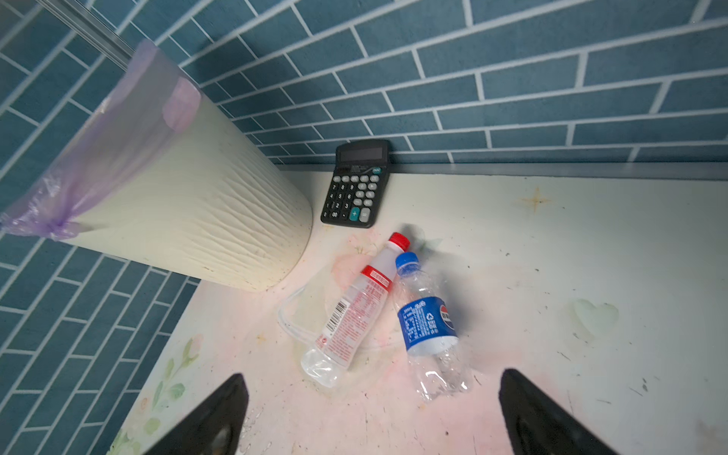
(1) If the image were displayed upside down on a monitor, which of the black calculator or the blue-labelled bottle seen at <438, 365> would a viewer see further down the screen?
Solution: the black calculator
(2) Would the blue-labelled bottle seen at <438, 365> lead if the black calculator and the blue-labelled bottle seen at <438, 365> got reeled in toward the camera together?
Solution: yes
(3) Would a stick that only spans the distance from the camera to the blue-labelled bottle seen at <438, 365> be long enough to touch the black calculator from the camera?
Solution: no
